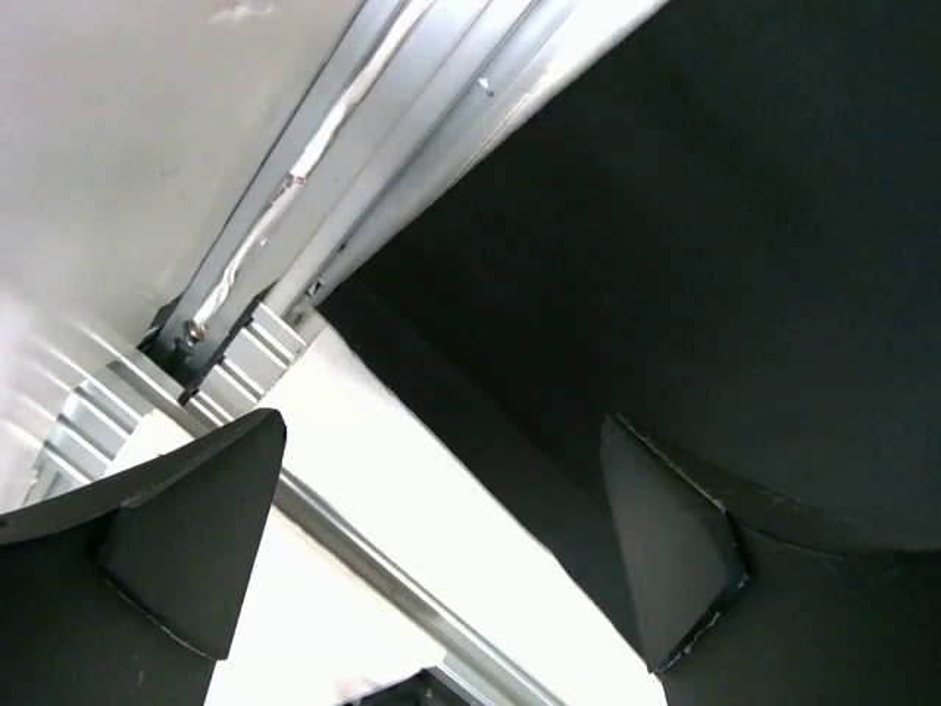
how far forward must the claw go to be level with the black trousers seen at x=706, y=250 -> Around 4.5 centimeters
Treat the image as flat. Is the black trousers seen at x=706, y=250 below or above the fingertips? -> Above
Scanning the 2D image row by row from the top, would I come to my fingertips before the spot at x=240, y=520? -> Yes
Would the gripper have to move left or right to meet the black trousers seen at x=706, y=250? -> Right
